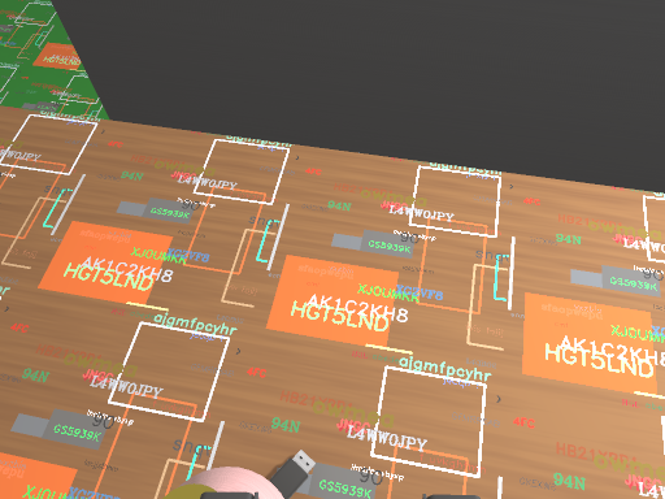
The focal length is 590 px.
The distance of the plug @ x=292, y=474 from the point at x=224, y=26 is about 55.8 cm.
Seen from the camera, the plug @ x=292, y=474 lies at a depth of 39.8 cm.
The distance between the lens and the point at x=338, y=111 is 82.1 cm.
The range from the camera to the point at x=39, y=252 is 51.1 cm.
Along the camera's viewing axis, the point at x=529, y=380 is 43.6 cm out.
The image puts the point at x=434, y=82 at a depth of 74.5 cm.
